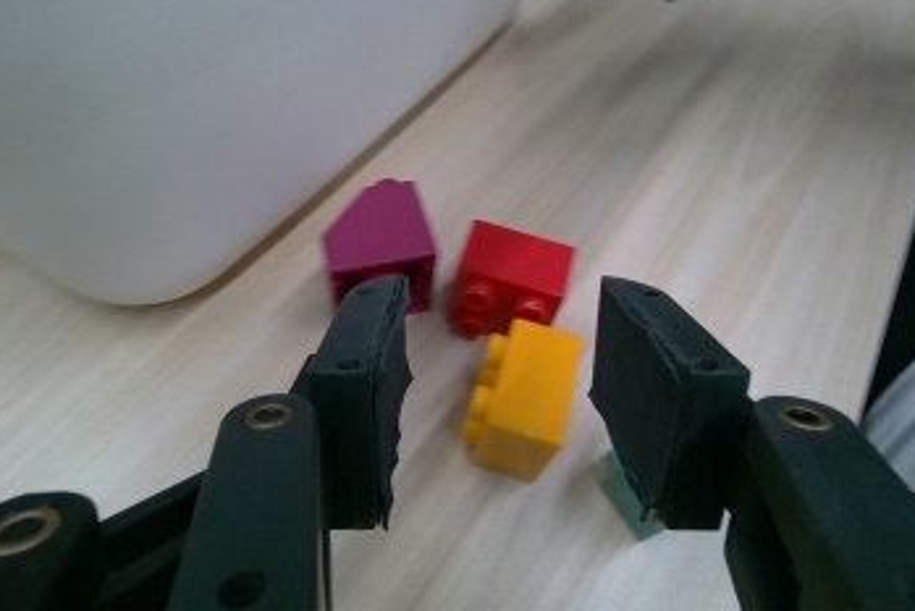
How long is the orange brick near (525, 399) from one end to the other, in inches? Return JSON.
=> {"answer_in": 1.7}
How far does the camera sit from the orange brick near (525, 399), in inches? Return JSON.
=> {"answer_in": 5.5}
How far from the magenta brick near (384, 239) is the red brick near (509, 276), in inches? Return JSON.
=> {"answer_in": 1.5}
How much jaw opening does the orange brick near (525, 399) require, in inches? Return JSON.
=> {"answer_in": 1.0}
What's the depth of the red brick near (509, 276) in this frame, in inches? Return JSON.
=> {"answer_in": 6.3}
